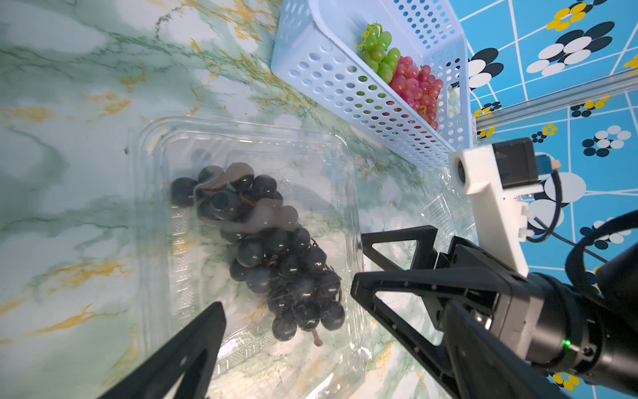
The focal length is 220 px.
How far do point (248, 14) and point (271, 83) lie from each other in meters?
0.06

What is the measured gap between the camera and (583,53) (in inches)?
19.87

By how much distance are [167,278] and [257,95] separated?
155 mm

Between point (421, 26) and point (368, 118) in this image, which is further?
point (421, 26)

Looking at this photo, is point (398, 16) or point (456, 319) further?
point (398, 16)

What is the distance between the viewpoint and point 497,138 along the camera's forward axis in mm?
743

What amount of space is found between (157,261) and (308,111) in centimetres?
18.3

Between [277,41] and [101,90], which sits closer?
[101,90]

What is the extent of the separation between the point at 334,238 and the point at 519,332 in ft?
0.54

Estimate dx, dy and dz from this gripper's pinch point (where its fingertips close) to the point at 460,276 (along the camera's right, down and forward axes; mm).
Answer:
(82, 2, 45)

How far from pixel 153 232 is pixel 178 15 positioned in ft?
0.50

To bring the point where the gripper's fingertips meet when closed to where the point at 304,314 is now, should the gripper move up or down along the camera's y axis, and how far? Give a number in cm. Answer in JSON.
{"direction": "down", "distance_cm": 3.3}

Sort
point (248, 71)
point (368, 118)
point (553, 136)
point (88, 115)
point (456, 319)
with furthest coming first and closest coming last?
1. point (553, 136)
2. point (368, 118)
3. point (248, 71)
4. point (88, 115)
5. point (456, 319)

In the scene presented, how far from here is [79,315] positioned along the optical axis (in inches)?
4.77

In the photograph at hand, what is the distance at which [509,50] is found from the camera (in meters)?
0.52

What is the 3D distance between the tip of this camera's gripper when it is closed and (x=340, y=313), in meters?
0.08

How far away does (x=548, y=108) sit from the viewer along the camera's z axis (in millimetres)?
647

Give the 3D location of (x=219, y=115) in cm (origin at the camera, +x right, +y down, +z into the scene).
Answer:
(-8.9, -5.5, 18.2)

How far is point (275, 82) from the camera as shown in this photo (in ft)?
0.73

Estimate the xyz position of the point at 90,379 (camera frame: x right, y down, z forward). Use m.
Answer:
(-0.130, 0.098, 0.122)

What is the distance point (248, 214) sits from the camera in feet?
0.51

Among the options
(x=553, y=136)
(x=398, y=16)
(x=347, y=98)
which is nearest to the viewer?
(x=347, y=98)

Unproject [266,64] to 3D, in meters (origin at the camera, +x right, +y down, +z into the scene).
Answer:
(-0.061, -0.112, 0.218)

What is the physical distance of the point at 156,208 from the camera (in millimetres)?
148

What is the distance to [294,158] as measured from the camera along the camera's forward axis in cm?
22.9

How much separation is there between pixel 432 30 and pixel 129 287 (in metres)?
0.54

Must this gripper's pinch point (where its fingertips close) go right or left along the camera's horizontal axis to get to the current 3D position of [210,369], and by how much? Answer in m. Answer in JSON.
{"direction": "left", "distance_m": 0.048}
